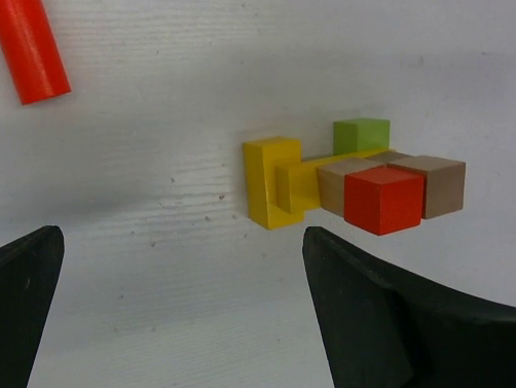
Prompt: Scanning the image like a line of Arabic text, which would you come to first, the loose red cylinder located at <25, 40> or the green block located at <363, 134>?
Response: the green block

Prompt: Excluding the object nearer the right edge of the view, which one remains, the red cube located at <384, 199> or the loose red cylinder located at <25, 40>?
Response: the loose red cylinder

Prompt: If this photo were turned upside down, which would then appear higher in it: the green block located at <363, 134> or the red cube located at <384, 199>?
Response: the red cube

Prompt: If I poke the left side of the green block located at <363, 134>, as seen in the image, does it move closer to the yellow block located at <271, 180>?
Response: no

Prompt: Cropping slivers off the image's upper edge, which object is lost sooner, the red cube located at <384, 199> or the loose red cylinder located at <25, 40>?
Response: the loose red cylinder

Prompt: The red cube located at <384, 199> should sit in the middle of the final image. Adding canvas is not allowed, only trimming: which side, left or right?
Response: left

